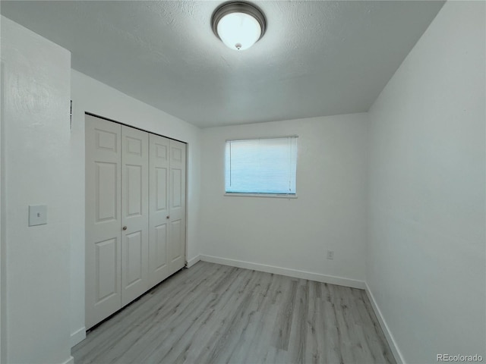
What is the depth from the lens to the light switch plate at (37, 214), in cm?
123.9
